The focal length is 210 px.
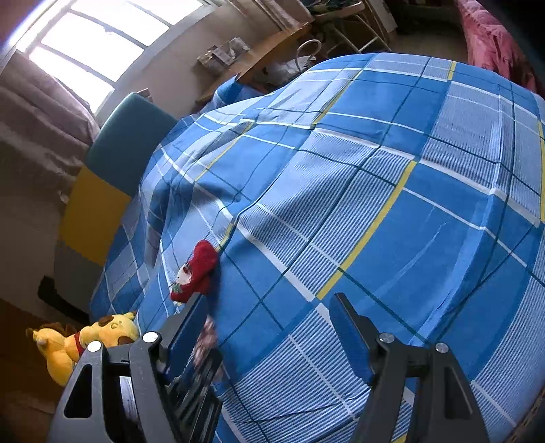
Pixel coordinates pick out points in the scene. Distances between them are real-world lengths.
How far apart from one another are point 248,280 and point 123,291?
529 mm

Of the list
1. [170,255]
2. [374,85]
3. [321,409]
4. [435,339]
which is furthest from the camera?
[170,255]

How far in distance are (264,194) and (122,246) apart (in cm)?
65.4

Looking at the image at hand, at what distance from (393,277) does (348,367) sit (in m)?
0.079

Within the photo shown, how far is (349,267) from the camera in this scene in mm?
170

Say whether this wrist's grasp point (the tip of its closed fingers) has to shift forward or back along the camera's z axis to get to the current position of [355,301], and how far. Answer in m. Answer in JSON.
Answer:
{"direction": "forward", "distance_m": 0.026}

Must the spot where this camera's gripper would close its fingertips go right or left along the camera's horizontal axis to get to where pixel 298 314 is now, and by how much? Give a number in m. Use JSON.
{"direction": "right", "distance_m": 0.027}

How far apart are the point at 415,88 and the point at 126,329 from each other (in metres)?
0.636

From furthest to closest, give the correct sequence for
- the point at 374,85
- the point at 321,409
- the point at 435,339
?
the point at 374,85, the point at 321,409, the point at 435,339

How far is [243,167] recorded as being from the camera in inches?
12.84

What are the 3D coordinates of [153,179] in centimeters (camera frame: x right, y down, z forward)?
(-31.0, -16.0, 49.2)

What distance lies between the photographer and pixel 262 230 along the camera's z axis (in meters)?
0.243

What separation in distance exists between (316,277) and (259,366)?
0.108 meters

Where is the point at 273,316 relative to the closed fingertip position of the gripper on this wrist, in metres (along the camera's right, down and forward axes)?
(0.004, 0.042, 0.070)

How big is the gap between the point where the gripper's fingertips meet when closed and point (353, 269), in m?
0.081

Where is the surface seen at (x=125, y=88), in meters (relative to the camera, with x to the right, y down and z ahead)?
(-0.769, -0.803, 0.708)

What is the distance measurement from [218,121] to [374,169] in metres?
0.478

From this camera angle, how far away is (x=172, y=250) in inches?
15.21

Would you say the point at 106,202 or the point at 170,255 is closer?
the point at 170,255

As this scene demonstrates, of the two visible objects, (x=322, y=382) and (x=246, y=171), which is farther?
(x=246, y=171)

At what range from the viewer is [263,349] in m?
0.190

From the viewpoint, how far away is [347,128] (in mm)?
225

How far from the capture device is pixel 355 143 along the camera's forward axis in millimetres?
211

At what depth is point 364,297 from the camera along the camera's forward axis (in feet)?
0.496

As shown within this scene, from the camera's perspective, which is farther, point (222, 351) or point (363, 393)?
point (222, 351)

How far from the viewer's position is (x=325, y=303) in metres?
0.172

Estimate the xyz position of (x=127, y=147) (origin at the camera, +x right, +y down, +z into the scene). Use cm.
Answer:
(-57.4, -36.9, 65.3)
